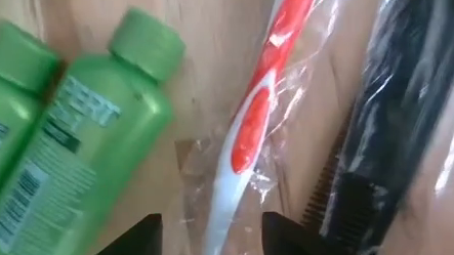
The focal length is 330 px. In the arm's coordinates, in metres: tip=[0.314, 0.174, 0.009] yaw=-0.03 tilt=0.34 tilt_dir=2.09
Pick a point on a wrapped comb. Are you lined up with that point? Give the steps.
Wrapped comb: at (395, 117)
Going straight down, the gripper lands at: (219, 219)
Error right in the image ~ 0.060 m
Error up in the image ~ 0.037 m
Image right, in the arm's axes = (cos(yaw), sin(yaw)) = (cos(-0.03), sin(-0.03)) = (1.000, -0.030)
Image up, in the arm's axes = (-sin(yaw), cos(yaw)) = (0.030, 1.000)
Move = error right * image right + error up * image up = 0.060 * (1.000, -0.030) + 0.037 * (0.030, 1.000) = (0.061, 0.035) m
New position = tip + move = (0.314, 0.174) + (0.061, 0.035) = (0.375, 0.209) m
Distance to move = sqrt(0.061**2 + 0.035**2) = 0.070 m
Lined up (within 0.02 m)? 0.070 >= 0.02, so no
